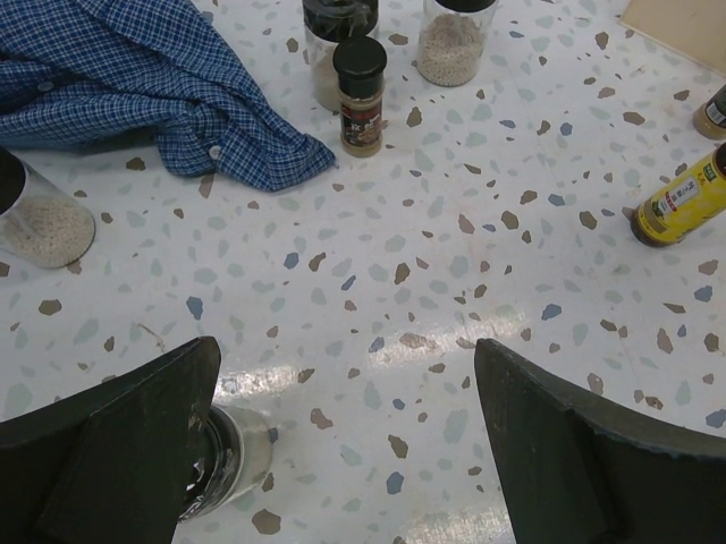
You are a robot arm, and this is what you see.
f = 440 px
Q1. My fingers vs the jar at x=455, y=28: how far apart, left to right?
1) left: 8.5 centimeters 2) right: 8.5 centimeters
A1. 2)

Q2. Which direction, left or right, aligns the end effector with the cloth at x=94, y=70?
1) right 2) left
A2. 2)

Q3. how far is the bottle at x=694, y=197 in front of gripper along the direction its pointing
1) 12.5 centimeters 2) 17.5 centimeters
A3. 2)

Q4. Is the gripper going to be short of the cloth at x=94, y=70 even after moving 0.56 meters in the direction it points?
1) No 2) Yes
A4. 1)

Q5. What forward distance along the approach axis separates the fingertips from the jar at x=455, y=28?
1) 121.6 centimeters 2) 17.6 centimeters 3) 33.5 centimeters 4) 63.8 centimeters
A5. 3)

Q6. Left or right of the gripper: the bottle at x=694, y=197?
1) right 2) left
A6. 1)

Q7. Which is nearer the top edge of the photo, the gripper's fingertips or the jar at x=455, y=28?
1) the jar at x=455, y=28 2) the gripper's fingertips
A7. 1)

